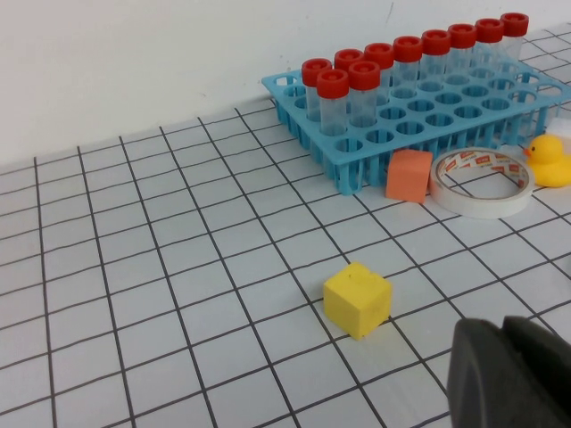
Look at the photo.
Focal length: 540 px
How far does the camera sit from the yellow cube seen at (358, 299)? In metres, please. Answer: 0.37 m
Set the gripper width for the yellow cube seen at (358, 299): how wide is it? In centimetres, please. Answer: 5 cm
